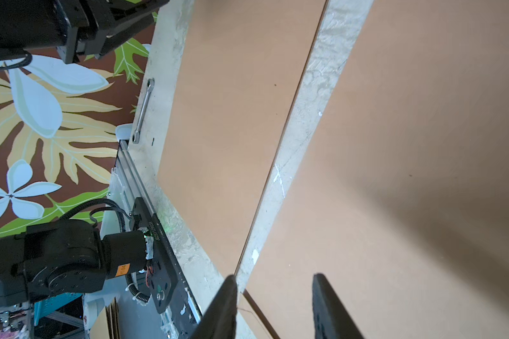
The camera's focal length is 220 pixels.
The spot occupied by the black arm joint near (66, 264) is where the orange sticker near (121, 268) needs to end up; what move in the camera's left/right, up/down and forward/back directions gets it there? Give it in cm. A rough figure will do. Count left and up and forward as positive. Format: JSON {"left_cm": 3, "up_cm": 3, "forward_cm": -5}
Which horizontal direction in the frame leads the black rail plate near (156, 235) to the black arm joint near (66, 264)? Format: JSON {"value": "left"}
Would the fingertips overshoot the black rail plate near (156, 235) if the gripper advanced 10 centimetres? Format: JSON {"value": false}
